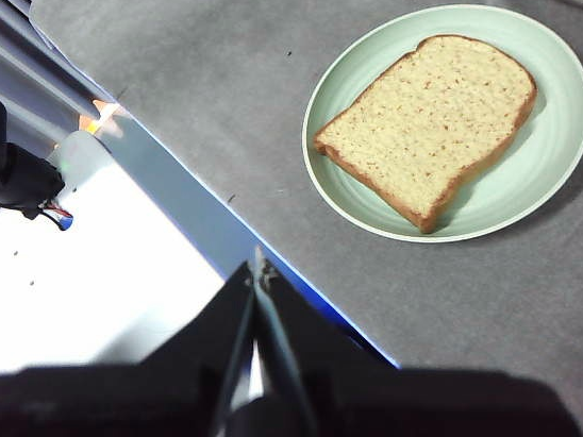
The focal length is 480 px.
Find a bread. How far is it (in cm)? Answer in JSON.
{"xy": [438, 117], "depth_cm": 35.2}
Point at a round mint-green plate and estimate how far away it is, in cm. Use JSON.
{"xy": [540, 160], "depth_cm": 32.3}
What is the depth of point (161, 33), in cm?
57.1
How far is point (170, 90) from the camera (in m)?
0.522
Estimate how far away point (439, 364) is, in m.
0.306
